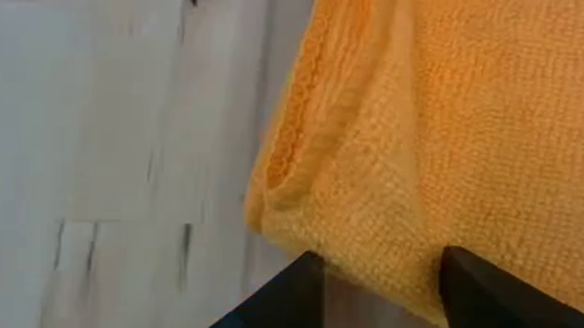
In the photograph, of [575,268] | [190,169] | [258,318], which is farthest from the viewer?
[190,169]

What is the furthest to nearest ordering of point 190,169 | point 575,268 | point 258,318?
point 190,169
point 575,268
point 258,318

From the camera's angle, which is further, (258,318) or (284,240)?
(284,240)

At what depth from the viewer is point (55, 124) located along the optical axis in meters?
0.136

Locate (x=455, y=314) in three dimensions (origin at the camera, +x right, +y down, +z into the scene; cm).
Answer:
(3.3, 3.0, 9.1)

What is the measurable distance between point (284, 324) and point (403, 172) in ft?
0.164

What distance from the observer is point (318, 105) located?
112 mm

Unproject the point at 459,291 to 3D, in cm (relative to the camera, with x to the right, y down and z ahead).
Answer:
(3.3, 2.5, 8.9)

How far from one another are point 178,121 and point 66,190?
3.4 cm

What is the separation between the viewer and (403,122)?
109mm

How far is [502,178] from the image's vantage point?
0.110 meters

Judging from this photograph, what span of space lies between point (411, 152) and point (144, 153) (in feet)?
0.223

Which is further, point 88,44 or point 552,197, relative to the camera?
point 88,44

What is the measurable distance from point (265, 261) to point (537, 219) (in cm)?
6.4

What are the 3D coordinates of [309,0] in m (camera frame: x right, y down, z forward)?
(0.005, -0.043, 0.130)

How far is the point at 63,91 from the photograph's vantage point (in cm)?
13.9

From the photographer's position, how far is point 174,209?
12.1 centimetres

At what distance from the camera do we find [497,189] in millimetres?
109

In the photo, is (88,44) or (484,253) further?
(88,44)

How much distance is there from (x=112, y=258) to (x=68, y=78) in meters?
0.053

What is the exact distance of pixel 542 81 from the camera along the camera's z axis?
0.377 ft

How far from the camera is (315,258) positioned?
0.098 meters

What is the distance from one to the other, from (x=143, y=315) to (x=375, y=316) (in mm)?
55
